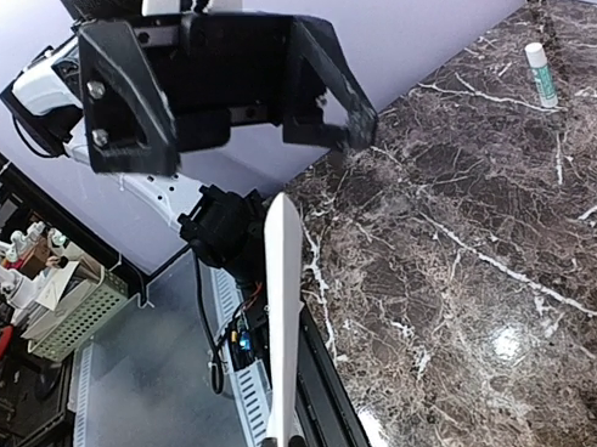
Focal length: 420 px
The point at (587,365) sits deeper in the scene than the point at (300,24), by 0.090 meters.
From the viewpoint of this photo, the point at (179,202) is 0.495 meters away.
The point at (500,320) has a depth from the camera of 0.350 meters.
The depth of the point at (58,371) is 2.413 meters.
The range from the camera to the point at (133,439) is 0.517 meters.
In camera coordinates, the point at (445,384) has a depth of 0.342 meters.
